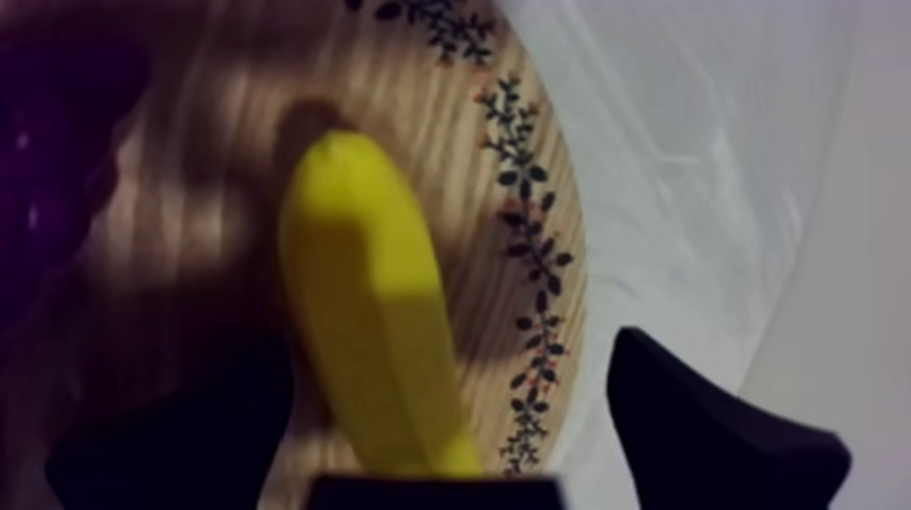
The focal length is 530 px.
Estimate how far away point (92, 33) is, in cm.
8.5
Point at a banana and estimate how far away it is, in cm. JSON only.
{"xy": [370, 319], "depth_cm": 10.6}
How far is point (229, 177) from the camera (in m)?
0.115
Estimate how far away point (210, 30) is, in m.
0.101
